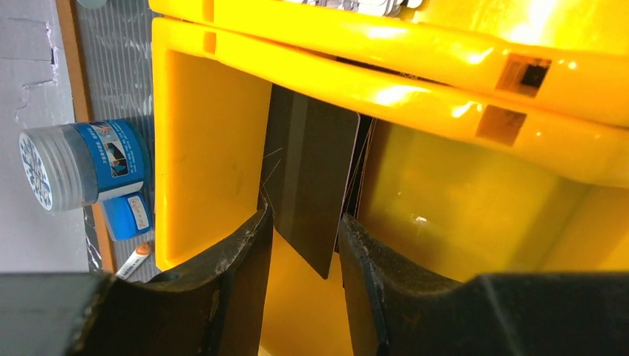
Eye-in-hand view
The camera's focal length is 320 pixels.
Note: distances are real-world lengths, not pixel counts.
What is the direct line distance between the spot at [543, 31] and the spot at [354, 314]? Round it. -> About 5 inches.
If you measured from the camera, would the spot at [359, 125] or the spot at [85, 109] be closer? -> The spot at [359, 125].
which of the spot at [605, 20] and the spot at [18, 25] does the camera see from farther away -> The spot at [18, 25].
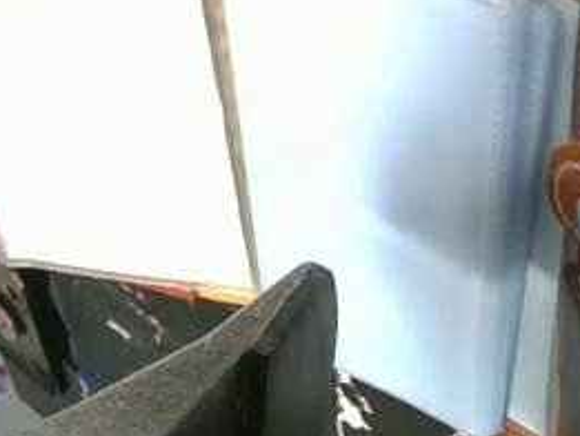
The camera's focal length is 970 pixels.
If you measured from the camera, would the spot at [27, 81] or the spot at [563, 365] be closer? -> The spot at [563, 365].
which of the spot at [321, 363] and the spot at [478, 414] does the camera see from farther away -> The spot at [478, 414].
